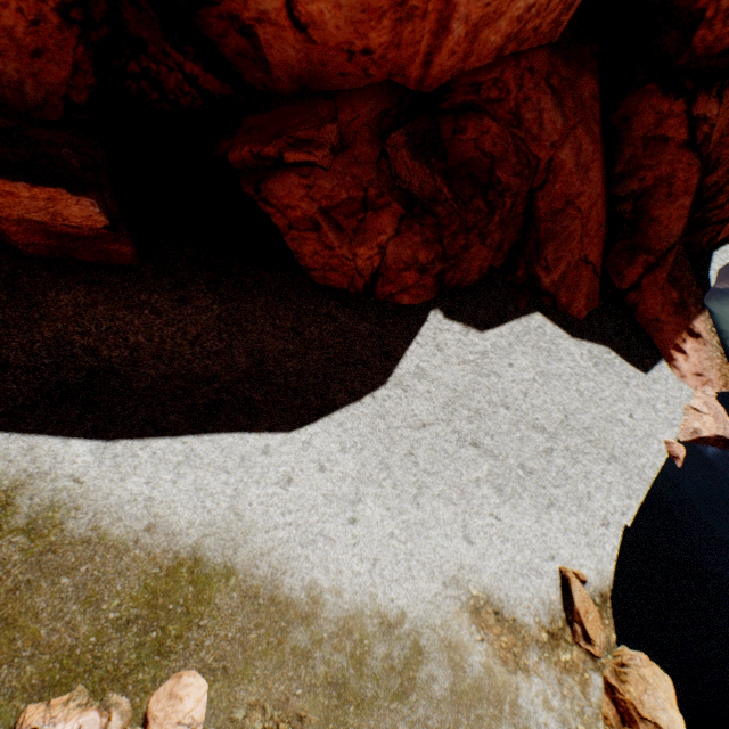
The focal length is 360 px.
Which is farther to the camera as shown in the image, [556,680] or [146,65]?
[146,65]

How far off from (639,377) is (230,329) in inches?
525

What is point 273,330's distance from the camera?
867 cm

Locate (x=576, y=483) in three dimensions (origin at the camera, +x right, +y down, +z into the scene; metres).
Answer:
(5.68, 3.18, 9.75)

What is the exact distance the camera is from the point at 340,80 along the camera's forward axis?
10.8 m

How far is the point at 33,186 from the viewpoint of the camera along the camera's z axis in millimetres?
5934

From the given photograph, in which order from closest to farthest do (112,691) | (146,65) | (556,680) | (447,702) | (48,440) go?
(112,691) → (447,702) → (48,440) → (556,680) → (146,65)

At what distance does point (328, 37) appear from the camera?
9.91 metres

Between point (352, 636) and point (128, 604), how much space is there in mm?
3673

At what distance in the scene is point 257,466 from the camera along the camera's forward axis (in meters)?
7.30

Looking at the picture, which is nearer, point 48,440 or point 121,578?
point 121,578

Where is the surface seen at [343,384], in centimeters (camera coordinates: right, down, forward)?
(-50, 47, 866)

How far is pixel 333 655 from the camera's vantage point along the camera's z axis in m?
6.03

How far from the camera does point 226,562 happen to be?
20.6 ft

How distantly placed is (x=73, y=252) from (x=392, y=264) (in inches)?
267

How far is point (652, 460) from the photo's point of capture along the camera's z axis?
1140 cm

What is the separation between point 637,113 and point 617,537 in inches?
553

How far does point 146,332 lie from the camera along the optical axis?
26.0 ft

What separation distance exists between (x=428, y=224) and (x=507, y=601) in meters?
8.76

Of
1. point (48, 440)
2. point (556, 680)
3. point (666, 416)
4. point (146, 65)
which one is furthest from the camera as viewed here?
point (666, 416)

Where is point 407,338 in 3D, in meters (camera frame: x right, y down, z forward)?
(1.11, -0.66, 9.44)

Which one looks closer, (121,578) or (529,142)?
(121,578)

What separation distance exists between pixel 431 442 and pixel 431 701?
181 inches
